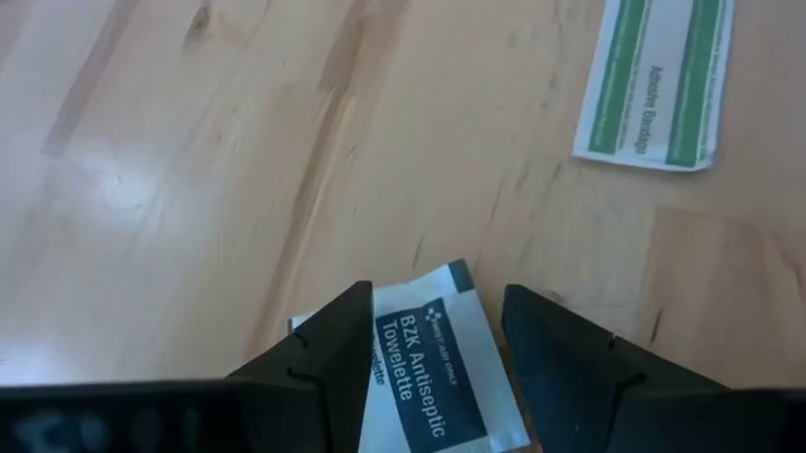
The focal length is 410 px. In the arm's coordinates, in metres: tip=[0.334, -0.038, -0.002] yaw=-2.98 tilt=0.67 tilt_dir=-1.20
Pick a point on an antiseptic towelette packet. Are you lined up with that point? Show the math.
Antiseptic towelette packet: at (428, 359)
Spot straight below the gripper: (444, 300)
Error right in the picture ~ -0.003 m
Error up in the picture ~ -0.015 m
Picture right, in the arm's axes = (cos(yaw), sin(yaw)) = (cos(-2.98), sin(-2.98)) = (-0.987, -0.161)
Picture up, in the arm's axes = (-sin(yaw), cos(yaw)) = (0.161, -0.987)
Move = error right * picture right + error up * picture up = -0.003 * (-0.987, -0.161) + (-0.015) * (0.161, -0.987) = (0.001, 0.015) m
Target = tip + move = (0.334, -0.038) + (0.001, 0.015) = (0.335, -0.023) m
Length of the move = sqrt(0.001**2 + 0.015**2) = 0.015 m
Lined up (within 0.02 m)? 0.015 < 0.02, so yes
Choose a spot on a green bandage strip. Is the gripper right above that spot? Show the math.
Green bandage strip: at (655, 76)
Spot straight below the gripper: (444, 300)
Error right in the picture ~ 0.058 m
Error up in the picture ~ 0.054 m
Picture right, in the arm's axes = (cos(yaw), sin(yaw)) = (cos(-2.98), sin(-2.98)) = (-0.987, -0.161)
Picture up, in the arm's axes = (-sin(yaw), cos(yaw)) = (0.161, -0.987)
Move = error right * picture right + error up * picture up = 0.058 * (-0.987, -0.161) + 0.054 * (0.161, -0.987) = (-0.049, -0.063) m
Target = tip + move = (0.334, -0.038) + (-0.049, -0.063) = (0.285, -0.101) m
Length of the move = sqrt((-0.049)**2 + (-0.063)**2) = 0.080 m
Lined up (within 0.02 m)? 0.080 >= 0.02, so no
